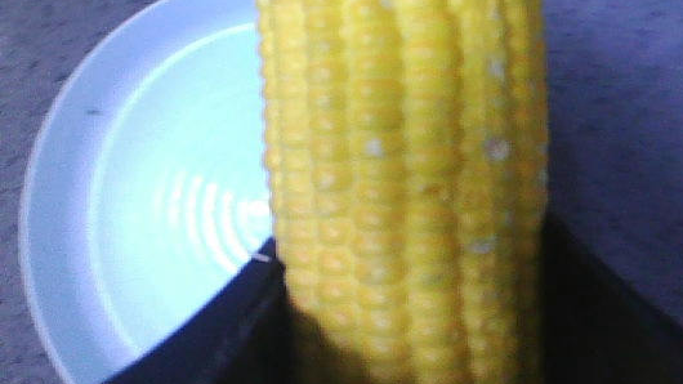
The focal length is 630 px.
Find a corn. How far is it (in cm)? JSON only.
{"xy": [400, 3], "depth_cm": 8.6}
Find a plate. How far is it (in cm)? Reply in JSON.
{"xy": [144, 206], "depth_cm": 24.6}
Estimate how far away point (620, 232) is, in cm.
23.5
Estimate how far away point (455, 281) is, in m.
0.086
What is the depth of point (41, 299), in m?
0.226
